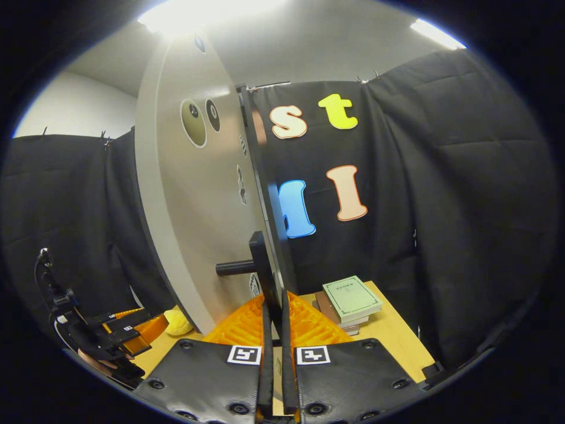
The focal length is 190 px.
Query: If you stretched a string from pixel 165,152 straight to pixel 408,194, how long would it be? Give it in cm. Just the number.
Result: 102.3
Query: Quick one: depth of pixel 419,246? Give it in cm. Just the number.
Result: 76.8
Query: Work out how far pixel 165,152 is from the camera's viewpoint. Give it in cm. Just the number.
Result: 8.0
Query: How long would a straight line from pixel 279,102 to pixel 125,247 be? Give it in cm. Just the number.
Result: 113.9
